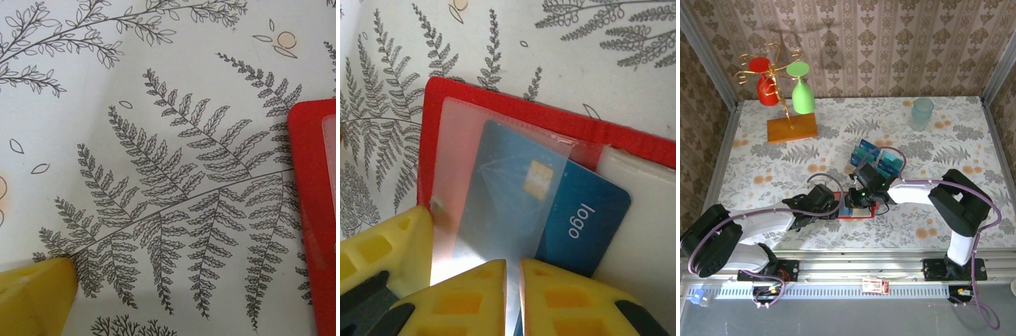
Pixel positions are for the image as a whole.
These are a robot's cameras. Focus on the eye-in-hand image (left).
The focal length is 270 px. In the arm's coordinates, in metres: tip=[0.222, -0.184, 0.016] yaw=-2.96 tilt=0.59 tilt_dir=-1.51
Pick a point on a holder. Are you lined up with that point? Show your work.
Holder: at (307, 210)
Spot straight below the gripper: (208, 265)
Error right in the picture ≈ 0.036 m
Error up in the picture ≈ 0.019 m
Picture right, in the arm's axes = (cos(yaw), sin(yaw)) = (cos(-2.96), sin(-2.96)) = (-0.984, -0.181)
Picture up, in the arm's axes = (-sin(yaw), cos(yaw)) = (0.181, -0.984)
Move = error right × picture right + error up × picture up = 0.036 × (-0.984, -0.181) + 0.019 × (0.181, -0.984) = (-0.032, -0.025) m
Target = tip + move = (0.222, -0.184) + (-0.032, -0.025) = (0.190, -0.209) m
Length of the move = √((-0.032)² + (-0.025)²) = 0.041 m
Lined up (within 0.02 m)? 0.041 ≥ 0.02, so no
